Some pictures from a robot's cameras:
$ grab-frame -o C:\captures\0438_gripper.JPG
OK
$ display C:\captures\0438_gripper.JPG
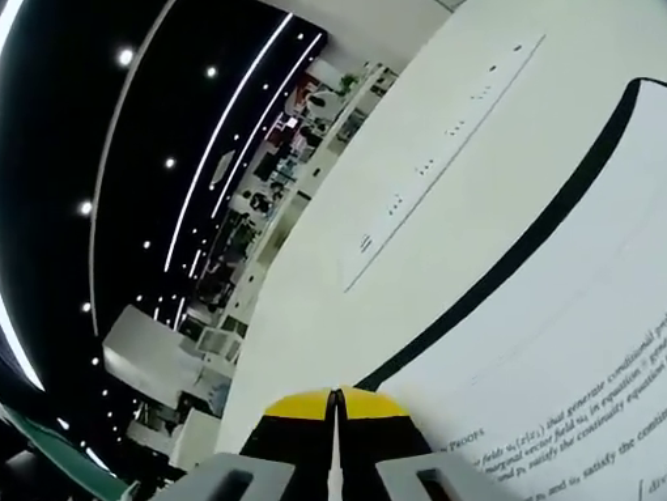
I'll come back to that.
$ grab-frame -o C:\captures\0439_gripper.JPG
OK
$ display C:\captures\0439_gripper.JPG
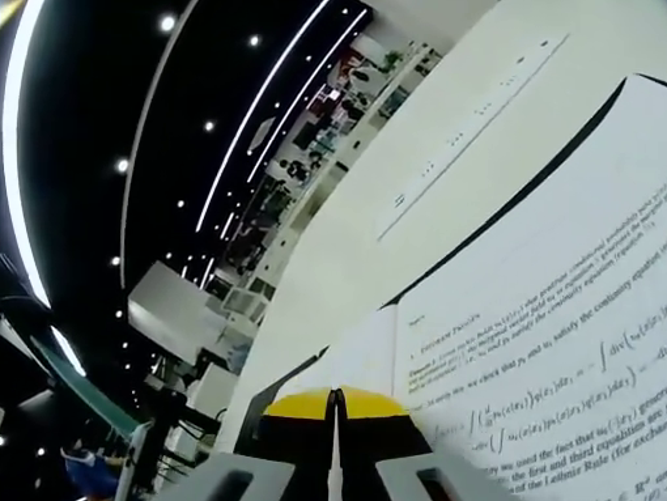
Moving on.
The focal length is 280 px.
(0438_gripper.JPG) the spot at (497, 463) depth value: 4.9 centimeters
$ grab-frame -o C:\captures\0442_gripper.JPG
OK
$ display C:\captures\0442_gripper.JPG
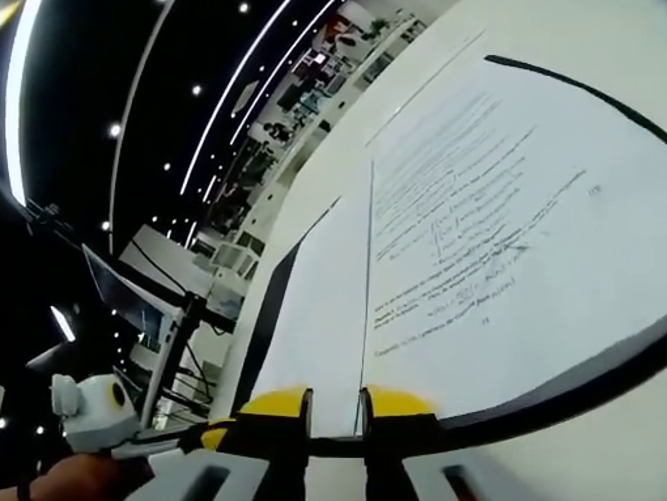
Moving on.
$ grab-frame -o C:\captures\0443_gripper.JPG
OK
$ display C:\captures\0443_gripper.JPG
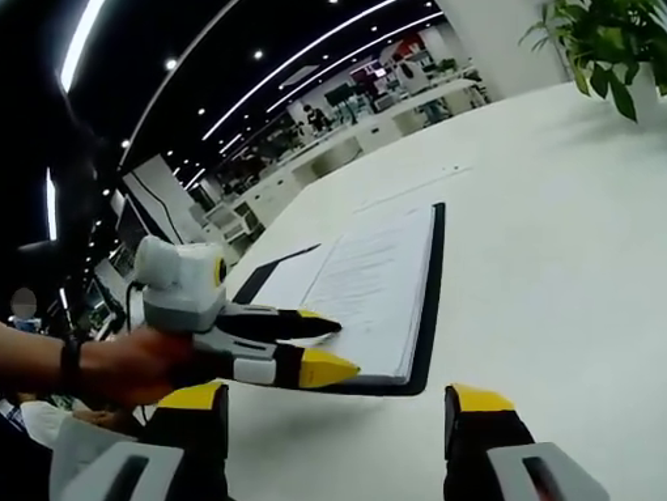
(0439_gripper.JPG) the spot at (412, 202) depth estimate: 23.8 centimeters
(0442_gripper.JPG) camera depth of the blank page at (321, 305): 24.0 centimeters
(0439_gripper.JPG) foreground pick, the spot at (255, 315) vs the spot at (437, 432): the spot at (437, 432)
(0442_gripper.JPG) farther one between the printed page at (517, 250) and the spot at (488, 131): the spot at (488, 131)
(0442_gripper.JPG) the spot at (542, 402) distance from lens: 6.2 centimeters
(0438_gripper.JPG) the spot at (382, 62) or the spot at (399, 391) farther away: the spot at (382, 62)
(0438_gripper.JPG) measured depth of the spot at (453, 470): 4.8 centimeters
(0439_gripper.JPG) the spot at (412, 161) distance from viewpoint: 30.6 centimeters
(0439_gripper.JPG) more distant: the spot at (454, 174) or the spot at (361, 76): the spot at (361, 76)
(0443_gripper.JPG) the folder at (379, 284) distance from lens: 32.6 centimeters
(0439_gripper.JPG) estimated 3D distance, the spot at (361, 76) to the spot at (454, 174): 437.2 centimeters
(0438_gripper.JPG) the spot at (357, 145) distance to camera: 61.6 centimeters
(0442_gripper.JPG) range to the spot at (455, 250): 12.9 centimeters
